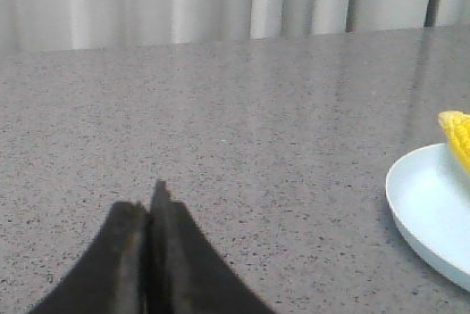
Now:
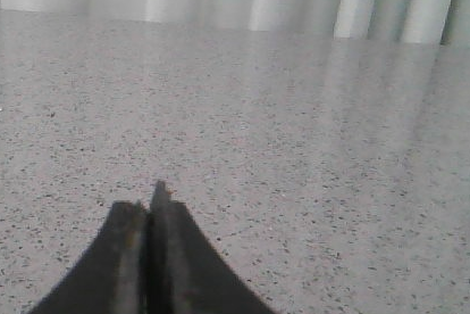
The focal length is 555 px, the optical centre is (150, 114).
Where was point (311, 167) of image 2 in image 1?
[230, 202]
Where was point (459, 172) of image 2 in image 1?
[354, 183]
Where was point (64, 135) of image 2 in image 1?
[9, 206]
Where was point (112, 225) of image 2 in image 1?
on the gripper
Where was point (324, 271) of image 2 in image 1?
hidden
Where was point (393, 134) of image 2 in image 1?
[300, 150]
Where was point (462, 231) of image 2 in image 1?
[354, 247]
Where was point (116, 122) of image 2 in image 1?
[56, 181]
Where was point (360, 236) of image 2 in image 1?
[270, 269]
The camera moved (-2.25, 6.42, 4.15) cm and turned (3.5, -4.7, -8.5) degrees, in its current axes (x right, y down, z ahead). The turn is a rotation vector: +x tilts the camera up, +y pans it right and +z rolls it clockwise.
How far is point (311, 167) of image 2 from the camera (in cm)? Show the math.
Match in image 1: (230, 202)
Lens distortion: small
With the camera's turn undone = (230, 202) rotated by (-3.5, 4.7, 8.5) degrees = (261, 253)
Disparity in y = 253 - 167 = 86 px
Pixels from centre = 253 - 114 = 139 px
Depth = (focal length * move down - pixels from centre * move ahead) / disparity = (555 * 6.42 - 139 * 4.15) / 86 = (3563.1 - 576.85) / 86 = 2986.25 / 86 = 34.7 cm
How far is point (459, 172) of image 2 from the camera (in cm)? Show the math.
Match in image 1: (354, 183)
Lens distortion: small
With the camera's turn undone = (354, 183) rotated by (-3.5, 4.7, 8.5) degrees = (394, 255)
Disparity in y = 255 - 172 = 83 px
Pixels from centre = 255 - 114 = 141 px
Depth = (focal length * move down - pixels from centre * move ahead) / disparity = (555 * 6.42 - 141 * 4.15) / 83 = (3563.1 - 585.15) / 83 = 2977.95 / 83 = 35.9 cm
